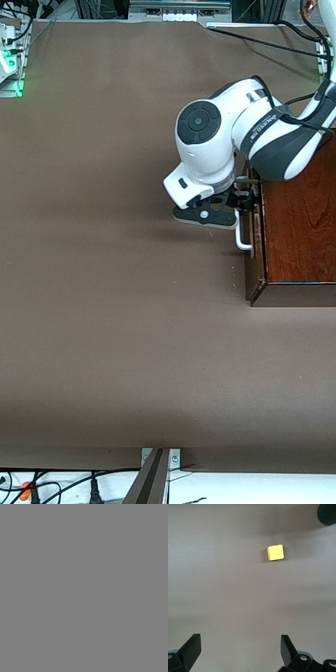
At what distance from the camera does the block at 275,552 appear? 49.4 centimetres.
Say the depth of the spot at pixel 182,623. 59.5 centimetres.
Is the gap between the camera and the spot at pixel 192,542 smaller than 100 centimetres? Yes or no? Yes.
